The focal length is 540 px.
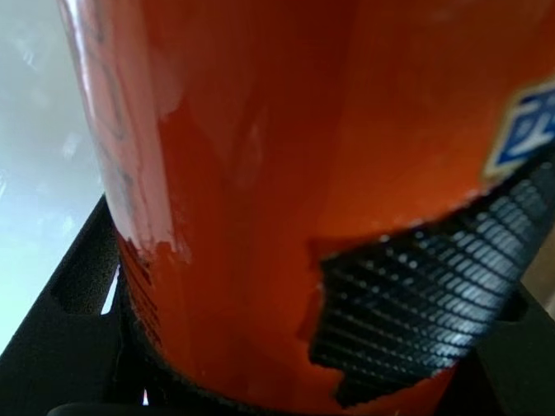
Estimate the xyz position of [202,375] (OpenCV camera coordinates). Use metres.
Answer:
(-0.010, 0.021, 0.068)

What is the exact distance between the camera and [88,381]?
6.8 centimetres

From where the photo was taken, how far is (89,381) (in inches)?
2.66

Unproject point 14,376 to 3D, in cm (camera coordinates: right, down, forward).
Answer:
(-3.4, 2.2, 6.7)

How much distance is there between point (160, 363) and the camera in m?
0.07

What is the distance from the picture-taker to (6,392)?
65 millimetres

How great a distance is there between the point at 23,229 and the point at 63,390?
36.9 centimetres

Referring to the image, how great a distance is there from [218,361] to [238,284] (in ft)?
0.04

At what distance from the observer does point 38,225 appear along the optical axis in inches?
15.75

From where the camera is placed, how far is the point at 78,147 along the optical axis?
39.1cm

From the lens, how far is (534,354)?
0.08m

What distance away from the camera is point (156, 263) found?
60 millimetres

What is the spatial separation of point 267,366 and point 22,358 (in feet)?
0.11

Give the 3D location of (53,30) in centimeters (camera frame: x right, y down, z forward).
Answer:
(-15.4, -12.2, 34.7)

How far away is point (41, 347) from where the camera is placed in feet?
0.23
